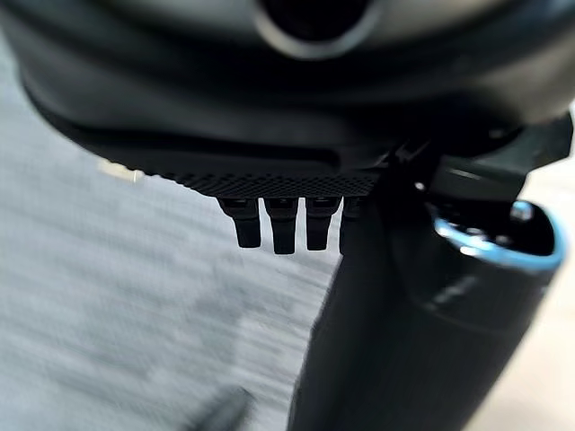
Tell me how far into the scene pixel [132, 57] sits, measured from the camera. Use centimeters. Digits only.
4.9
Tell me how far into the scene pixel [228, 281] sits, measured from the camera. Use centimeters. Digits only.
61.3
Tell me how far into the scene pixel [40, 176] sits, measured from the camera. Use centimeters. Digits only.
63.6
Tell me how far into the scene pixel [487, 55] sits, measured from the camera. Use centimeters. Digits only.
4.7
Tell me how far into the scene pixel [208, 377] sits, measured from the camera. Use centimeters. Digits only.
54.3
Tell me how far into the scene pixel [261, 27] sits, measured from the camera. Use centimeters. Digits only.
4.6
